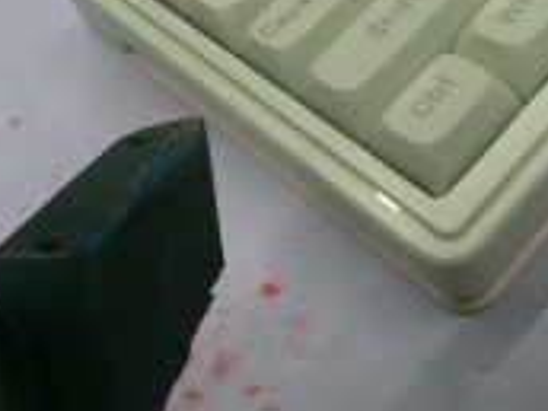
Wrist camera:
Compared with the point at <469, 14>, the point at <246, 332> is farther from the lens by 2.0 centimeters.
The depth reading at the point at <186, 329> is 9.7 centimeters.
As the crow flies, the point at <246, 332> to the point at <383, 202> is 4.3 centimeters.
